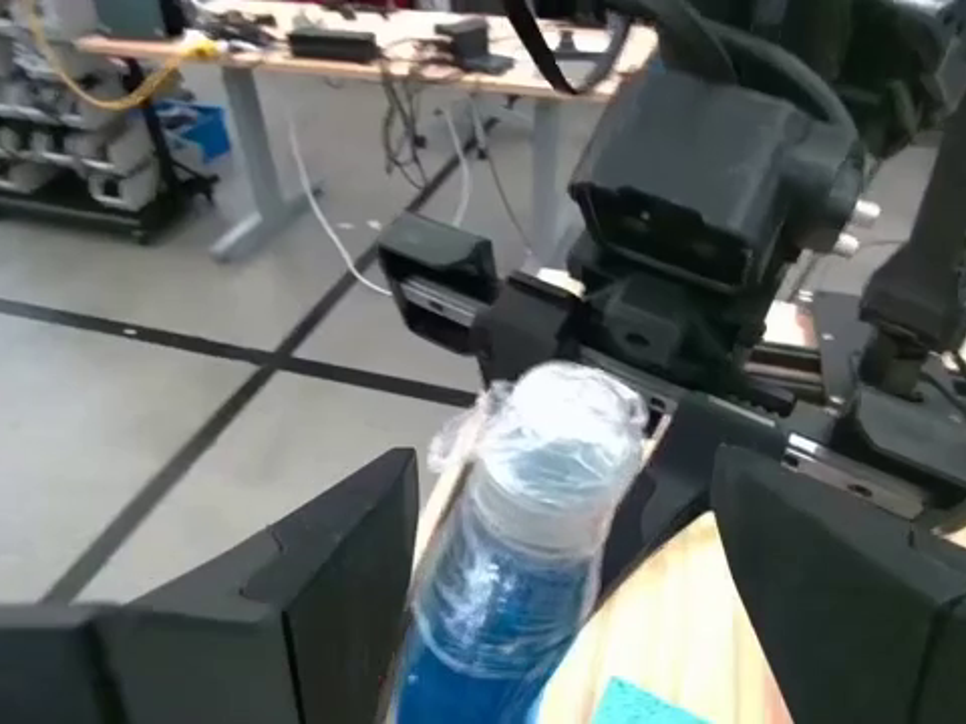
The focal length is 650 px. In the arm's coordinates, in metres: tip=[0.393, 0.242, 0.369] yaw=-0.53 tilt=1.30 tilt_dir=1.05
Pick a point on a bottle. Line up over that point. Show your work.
Bottle: at (504, 596)
Going straight down, the gripper lands at: (570, 640)
Gap right in the picture ≈ -0.014 m
Gap up in the picture ≈ 0.004 m
Picture right, in the arm's axes = (cos(yaw), sin(yaw)) = (cos(-0.53), sin(-0.53)) = (0.863, -0.506)
Picture up, in the arm's axes = (-sin(yaw), cos(yaw)) = (0.506, 0.863)
Move = gap right × picture right + gap up × picture up = -0.014 × (0.863, -0.506) + 0.004 × (0.506, 0.863) = (-0.010, 0.011) m
New position = tip + move = (0.393, 0.242) + (-0.010, 0.011) = (0.383, 0.253) m
Distance to move = √((-0.010)² + 0.011²) = 0.015 m
Lined up already (within 0.02 m)? 0.015 < 0.02, so yes
